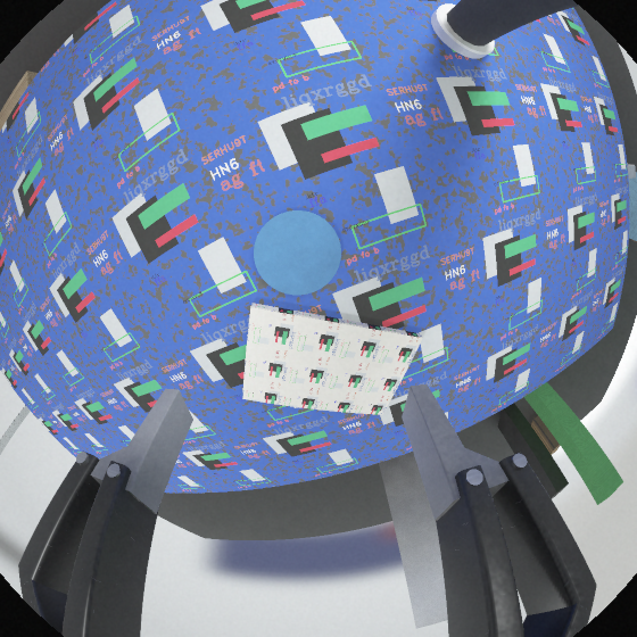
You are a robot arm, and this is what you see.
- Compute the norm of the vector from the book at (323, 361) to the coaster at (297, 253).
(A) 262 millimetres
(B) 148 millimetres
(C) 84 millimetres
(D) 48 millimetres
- B
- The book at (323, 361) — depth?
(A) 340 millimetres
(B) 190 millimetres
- A
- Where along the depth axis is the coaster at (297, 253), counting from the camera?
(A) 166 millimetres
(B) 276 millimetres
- B
